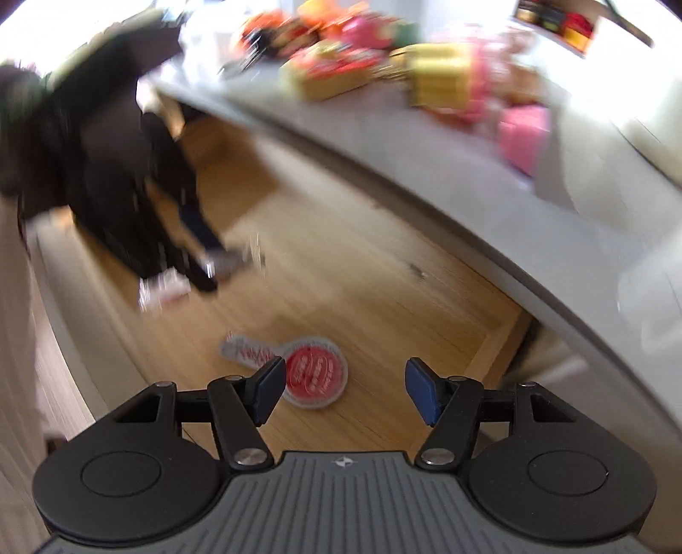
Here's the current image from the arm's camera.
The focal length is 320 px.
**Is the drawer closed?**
No, the drawer is open.

**Give me the depth of the grey countertop at (x=426, y=171).**
That's 5.9 in.

**How far is the pink box at (x=524, y=137) from me, looking through this camera?**
Looks like 5.0 in.

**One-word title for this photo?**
Tidying

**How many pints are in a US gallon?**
Eight US pints

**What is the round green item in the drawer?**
It's red, a round packaged item.

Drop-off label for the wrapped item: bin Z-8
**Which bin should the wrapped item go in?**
The wrapped item should go in bin Z-8.

**Find the distance between the spot at pixel (x=273, y=57) and the camera.**
7.7 in.

